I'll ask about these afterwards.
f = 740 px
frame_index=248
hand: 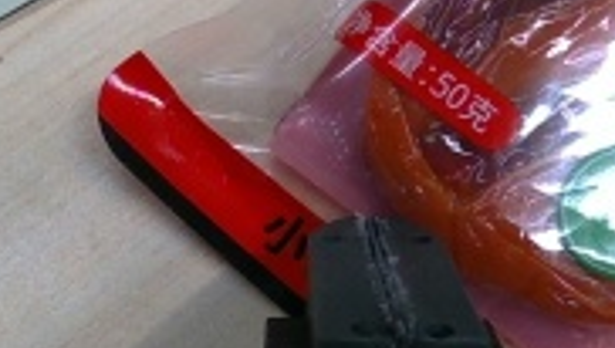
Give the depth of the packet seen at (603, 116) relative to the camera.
From the viewpoint of this photo, the packet seen at (603, 116) is 9.4 cm away.
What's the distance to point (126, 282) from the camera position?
Point (126, 282) lies at roughly 11.3 cm from the camera.
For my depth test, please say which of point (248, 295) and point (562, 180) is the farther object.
Depth comparison of point (248, 295) and point (562, 180): the farther is point (248, 295).
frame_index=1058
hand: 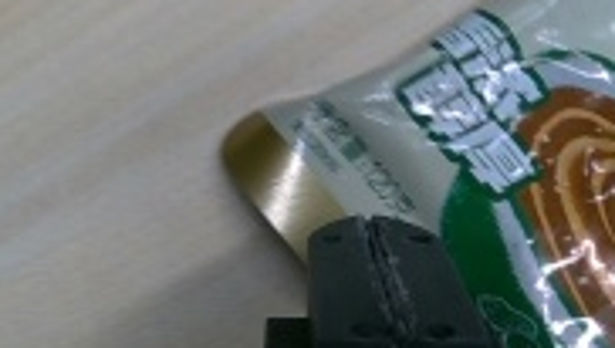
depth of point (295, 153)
Along the camera's viewing axis, point (295, 153) is 13.1 cm out.
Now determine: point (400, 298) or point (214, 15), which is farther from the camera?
Comparing how far point (400, 298) and point (214, 15) are from the camera, the farther is point (214, 15).
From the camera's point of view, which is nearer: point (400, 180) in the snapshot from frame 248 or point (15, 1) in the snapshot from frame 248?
Between point (400, 180) in the snapshot from frame 248 and point (15, 1) in the snapshot from frame 248, the one closer to the camera is point (400, 180) in the snapshot from frame 248.
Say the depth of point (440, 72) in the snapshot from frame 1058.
The scene depth at point (440, 72) in the snapshot from frame 1058 is 13.9 cm.
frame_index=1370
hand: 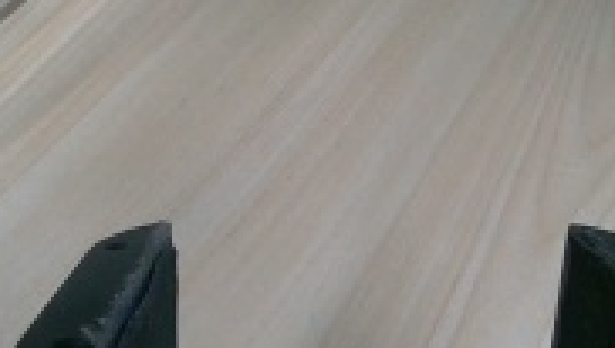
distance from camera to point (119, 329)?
The camera sees point (119, 329) at a depth of 7.5 cm.
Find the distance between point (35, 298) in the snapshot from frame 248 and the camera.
The photo places point (35, 298) in the snapshot from frame 248 at a depth of 11.0 cm.
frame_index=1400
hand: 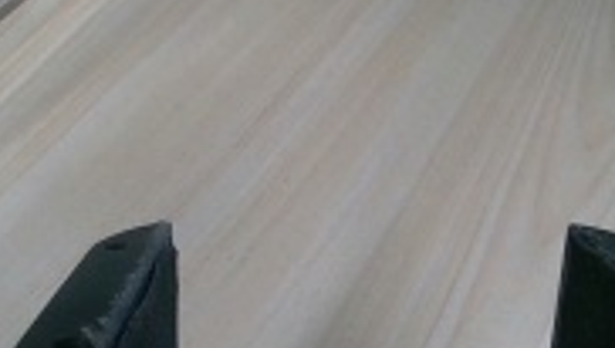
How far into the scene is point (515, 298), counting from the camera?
Relative to the camera, point (515, 298) sits at a depth of 18.3 cm.
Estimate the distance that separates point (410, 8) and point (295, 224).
Point (295, 224) lies at a distance from point (410, 8) of about 9.2 cm.
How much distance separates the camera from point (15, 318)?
The distance from the camera to point (15, 318) is 15.8 cm.
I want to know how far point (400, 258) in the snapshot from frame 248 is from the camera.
The distance between the camera and point (400, 258) in the snapshot from frame 248 comes out to 8.9 cm.
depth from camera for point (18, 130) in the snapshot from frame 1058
From where the picture was taken, point (18, 130) in the snapshot from frame 1058 is about 13.3 cm away.
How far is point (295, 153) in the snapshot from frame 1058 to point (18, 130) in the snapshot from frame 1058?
The distance from point (295, 153) in the snapshot from frame 1058 to point (18, 130) in the snapshot from frame 1058 is 5.0 cm.
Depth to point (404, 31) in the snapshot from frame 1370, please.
The scene depth at point (404, 31) in the snapshot from frame 1370 is 23.1 cm.
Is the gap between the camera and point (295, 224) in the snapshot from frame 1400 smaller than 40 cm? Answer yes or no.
Yes
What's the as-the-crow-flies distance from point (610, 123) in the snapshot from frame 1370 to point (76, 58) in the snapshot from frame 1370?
As the crow flies, point (610, 123) in the snapshot from frame 1370 to point (76, 58) in the snapshot from frame 1370 is 15.7 cm.
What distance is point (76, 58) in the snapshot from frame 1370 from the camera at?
The camera sees point (76, 58) in the snapshot from frame 1370 at a depth of 20.3 cm.
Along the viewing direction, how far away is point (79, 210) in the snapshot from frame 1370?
Point (79, 210) in the snapshot from frame 1370 lies at roughly 17.6 cm from the camera.
